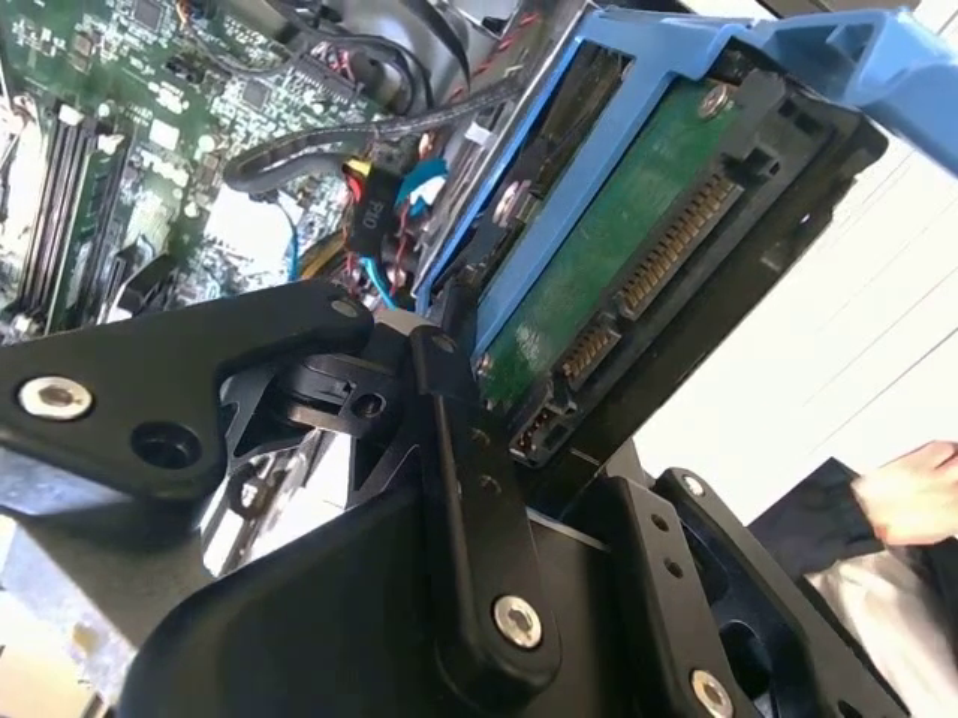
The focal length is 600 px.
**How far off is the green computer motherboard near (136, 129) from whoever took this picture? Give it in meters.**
0.322 m, roughly.

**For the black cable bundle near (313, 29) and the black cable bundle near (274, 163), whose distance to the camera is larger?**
The black cable bundle near (313, 29) sits farther back.

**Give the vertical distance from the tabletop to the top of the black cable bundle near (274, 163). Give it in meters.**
Its top is 0.149 m up.

